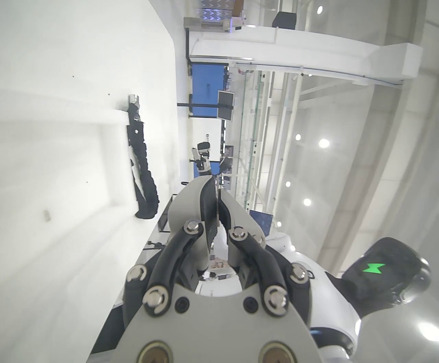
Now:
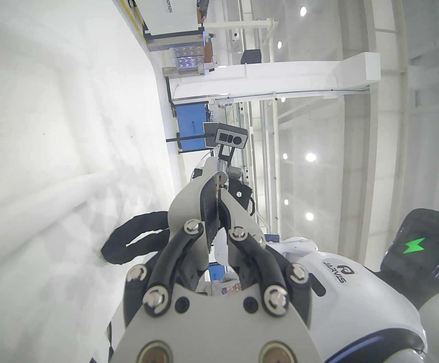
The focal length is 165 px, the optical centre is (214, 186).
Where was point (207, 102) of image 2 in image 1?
[227, 64]
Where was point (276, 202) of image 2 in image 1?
[277, 184]
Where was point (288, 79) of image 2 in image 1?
[320, 54]
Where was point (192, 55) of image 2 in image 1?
[219, 8]
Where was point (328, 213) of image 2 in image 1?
[325, 202]
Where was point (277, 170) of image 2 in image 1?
[286, 152]
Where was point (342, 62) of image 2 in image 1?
[382, 48]
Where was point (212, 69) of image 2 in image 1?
[239, 27]
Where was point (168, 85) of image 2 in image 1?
[187, 38]
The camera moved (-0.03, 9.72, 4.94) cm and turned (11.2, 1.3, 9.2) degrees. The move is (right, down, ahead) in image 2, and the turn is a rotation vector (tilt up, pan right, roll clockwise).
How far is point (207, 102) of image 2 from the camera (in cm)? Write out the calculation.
Match in image 1: (227, 64)
Lens distortion: small
Corrected for the turn = (227, 64) rotated by (-11.2, -1.3, -9.2) degrees = (207, 108)
Shift in y = 108 - 102 = 6 px, too small to triangulate
Depth ≈ 451.1 cm
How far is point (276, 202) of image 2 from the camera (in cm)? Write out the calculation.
Match in image 1: (277, 184)
Lens distortion: small
Corrected for the turn = (277, 184) rotated by (-11.2, -1.3, -9.2) degrees = (275, 206)
Shift in y = 206 - 202 = 4 px, too small to triangulate
Depth ≈ 566.0 cm
